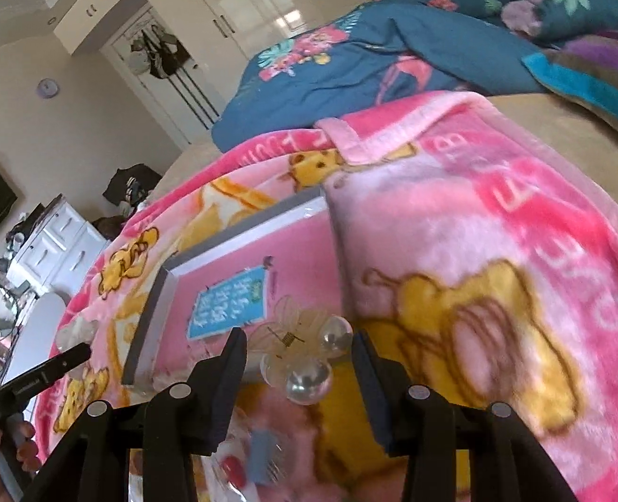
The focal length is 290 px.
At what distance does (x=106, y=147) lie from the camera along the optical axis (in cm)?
205.5

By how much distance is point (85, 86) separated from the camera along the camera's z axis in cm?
186.4

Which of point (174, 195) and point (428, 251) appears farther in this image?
point (174, 195)

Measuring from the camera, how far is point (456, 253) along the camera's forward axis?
0.793 ft

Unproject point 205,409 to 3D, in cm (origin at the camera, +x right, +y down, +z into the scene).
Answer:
(-2.8, 4.3, 6.7)

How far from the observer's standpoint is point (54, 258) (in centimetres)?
110.0

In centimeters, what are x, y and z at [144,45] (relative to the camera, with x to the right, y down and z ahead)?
(-179.4, -233.1, 221.0)

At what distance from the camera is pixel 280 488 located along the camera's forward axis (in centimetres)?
16.6

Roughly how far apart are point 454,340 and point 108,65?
12.549 feet

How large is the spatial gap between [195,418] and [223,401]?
0.012 meters

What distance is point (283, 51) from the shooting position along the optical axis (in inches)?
21.60

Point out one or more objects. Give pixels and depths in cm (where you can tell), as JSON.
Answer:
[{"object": "blue card", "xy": [231, 304], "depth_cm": 34.5}, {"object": "translucent flower hair clip", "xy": [302, 351]}, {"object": "clear packet", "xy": [231, 473]}, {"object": "blue comb", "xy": [262, 454], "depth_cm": 17.0}, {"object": "shallow grey-walled box", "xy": [151, 322], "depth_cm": 37.9}]

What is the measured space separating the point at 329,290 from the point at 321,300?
13mm

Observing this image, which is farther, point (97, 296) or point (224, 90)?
point (224, 90)

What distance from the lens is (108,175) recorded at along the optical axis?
202.1 centimetres

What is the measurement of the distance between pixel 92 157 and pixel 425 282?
2691 mm

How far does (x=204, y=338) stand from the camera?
329mm

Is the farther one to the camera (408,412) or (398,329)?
(398,329)
